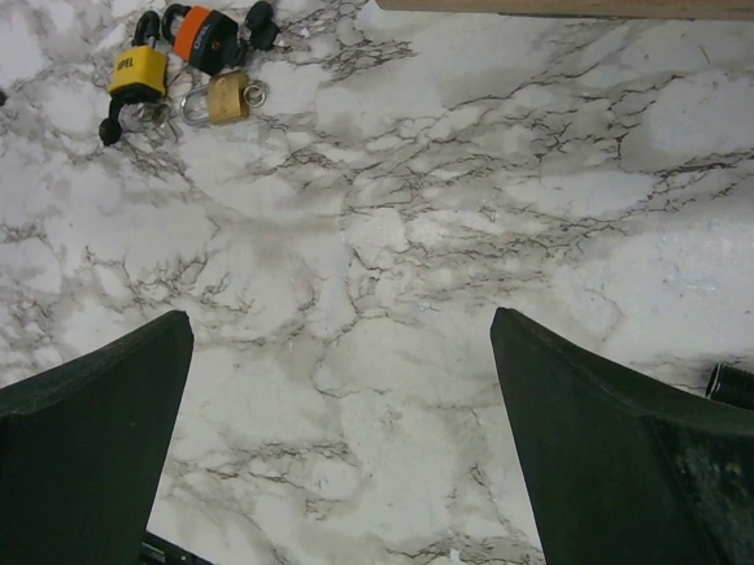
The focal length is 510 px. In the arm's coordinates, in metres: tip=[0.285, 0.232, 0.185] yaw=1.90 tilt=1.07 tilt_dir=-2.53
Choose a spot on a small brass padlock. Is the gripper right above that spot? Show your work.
Small brass padlock: at (230, 94)
Spot straight below the gripper: (485, 320)
Error right in the image ≈ -0.178 m
Error up in the image ≈ 0.171 m
Image right, in the arm's axes = (cos(yaw), sin(yaw)) = (cos(1.90), sin(1.90)) = (-0.323, 0.946)
Image up, in the arm's axes = (-sin(yaw), cos(yaw)) = (-0.946, -0.323)
Move = error right × image right + error up × image up = -0.178 × (-0.323, 0.946) + 0.171 × (-0.946, -0.323) = (-0.104, -0.224) m
Target = tip + move = (0.285, 0.232) + (-0.104, -0.224) = (0.181, 0.008) m
Length of the move = √((-0.104)² + (-0.224)²) = 0.247 m
Lined up (within 0.02 m)? 0.247 ≥ 0.02, so no
